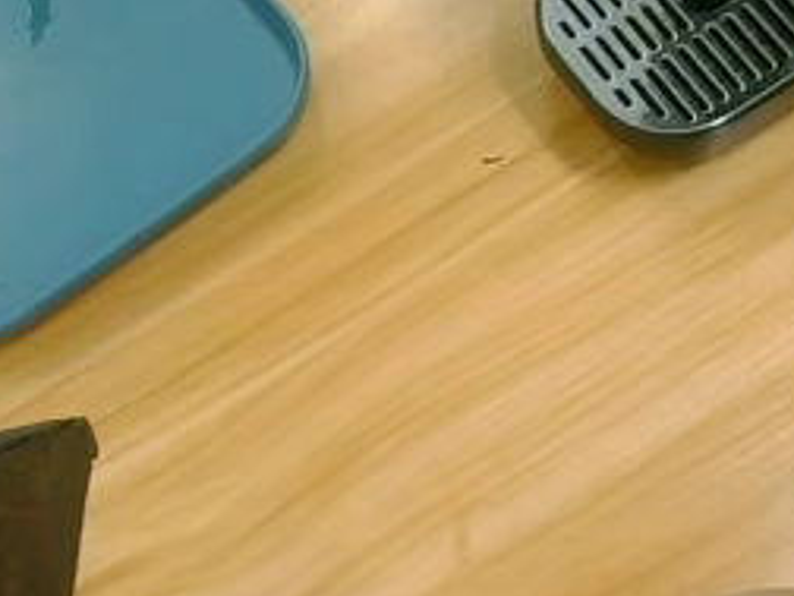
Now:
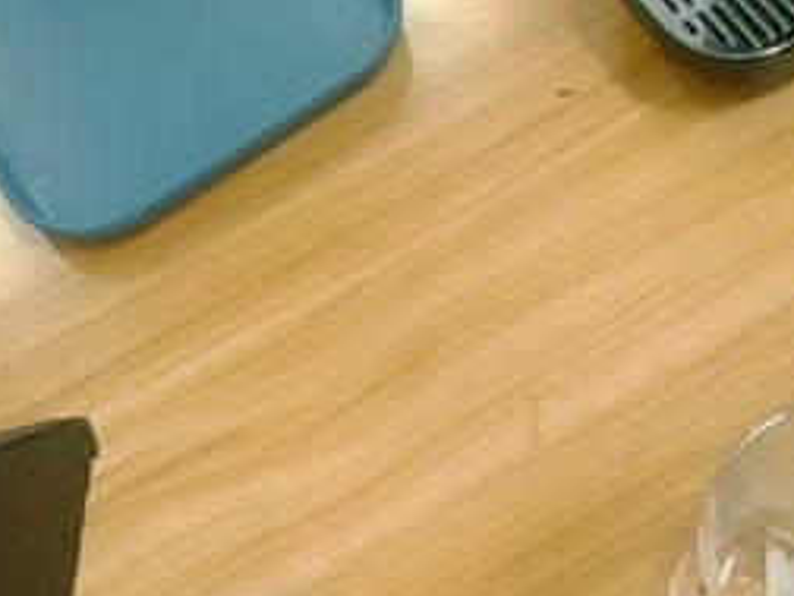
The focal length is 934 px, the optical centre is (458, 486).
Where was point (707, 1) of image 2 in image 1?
[640, 65]
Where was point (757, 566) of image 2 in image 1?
out of view
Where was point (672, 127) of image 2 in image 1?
[607, 200]
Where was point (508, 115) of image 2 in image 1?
[430, 186]
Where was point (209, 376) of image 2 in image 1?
[112, 493]
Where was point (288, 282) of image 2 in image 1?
[194, 384]
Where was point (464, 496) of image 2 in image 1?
out of view
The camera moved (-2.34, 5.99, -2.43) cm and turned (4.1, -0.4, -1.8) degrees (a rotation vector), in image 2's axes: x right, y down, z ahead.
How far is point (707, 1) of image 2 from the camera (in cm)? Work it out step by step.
Same point in image 1: (640, 65)
Lens distortion: small
Corrected for the turn = (640, 65) rotated by (-4.1, 0.4, 1.8) degrees = (653, 148)
Parallax in y = 148 - 1 = 147 px
Pixels from centre = 148 - 486 = -338 px
Depth = (focal length * move down - pixels from centre * move ahead) / parallax = (934 * 5.99 - (-338) * (-2.43)) / 147 = (5594.66 - 821.34) / 147 = 4773.32 / 147 = 32.5 cm
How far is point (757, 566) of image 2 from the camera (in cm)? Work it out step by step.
Same point in image 1: out of view, so can't triangulate
Depth: about 29.3 cm
